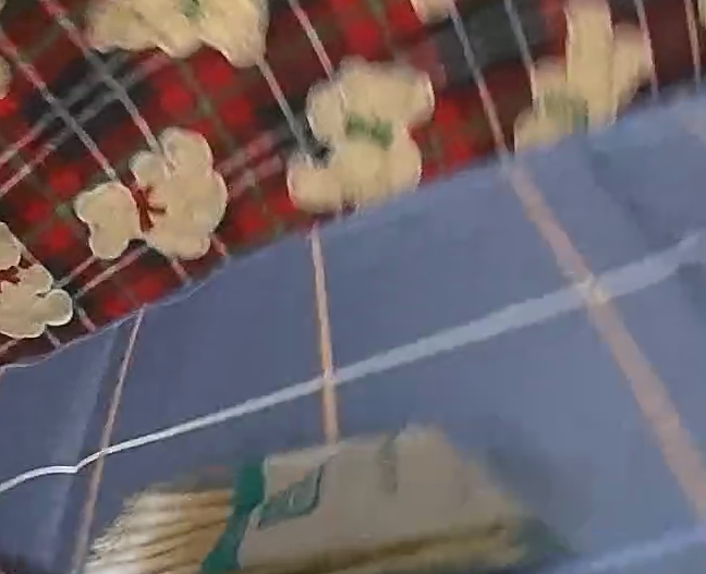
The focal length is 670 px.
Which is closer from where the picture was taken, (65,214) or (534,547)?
(534,547)

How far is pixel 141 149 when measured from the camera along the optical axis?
28.3cm

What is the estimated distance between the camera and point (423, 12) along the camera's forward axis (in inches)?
10.48

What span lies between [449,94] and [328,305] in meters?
0.112

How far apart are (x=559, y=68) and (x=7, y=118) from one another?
238 mm

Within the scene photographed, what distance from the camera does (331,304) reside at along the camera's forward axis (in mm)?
253

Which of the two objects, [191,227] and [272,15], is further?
[191,227]

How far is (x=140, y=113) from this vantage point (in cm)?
27.4

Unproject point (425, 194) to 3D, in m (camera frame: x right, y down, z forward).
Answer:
(0.032, -0.042, 0.295)

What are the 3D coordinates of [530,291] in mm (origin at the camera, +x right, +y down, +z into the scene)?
(58, 0, 217)

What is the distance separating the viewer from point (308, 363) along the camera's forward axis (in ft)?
0.756

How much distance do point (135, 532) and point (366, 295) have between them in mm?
129

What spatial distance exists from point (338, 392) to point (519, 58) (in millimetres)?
171

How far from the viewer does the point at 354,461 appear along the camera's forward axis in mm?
126

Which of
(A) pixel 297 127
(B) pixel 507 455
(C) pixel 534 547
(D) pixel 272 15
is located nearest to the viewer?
(C) pixel 534 547

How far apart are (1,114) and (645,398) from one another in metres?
0.266

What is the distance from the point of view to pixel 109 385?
27.1 centimetres

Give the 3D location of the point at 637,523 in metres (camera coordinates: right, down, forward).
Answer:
(0.066, 0.051, 0.136)

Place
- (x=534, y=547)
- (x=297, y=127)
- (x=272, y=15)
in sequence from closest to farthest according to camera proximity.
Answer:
(x=534, y=547)
(x=272, y=15)
(x=297, y=127)

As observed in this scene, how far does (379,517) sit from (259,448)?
0.096 metres

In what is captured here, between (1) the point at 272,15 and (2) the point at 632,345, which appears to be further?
(1) the point at 272,15

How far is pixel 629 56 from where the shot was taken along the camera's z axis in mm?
278

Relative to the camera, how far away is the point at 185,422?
229 mm
